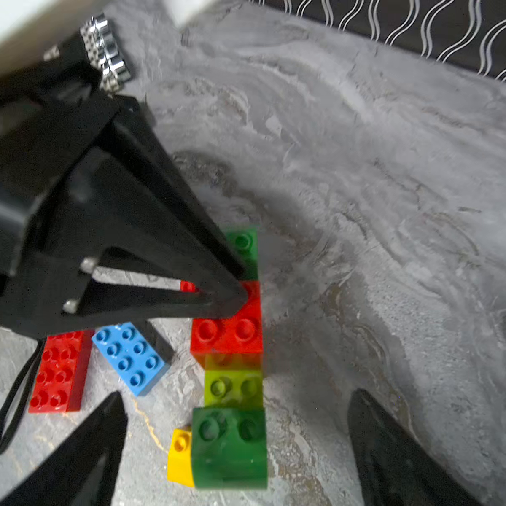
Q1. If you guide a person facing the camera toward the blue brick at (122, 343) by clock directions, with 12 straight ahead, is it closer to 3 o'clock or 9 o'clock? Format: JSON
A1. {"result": "3 o'clock"}

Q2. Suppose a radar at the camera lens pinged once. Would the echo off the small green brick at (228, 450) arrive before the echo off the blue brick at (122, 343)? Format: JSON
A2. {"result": "yes"}

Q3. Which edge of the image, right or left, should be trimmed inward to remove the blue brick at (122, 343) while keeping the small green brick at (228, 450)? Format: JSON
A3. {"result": "left"}

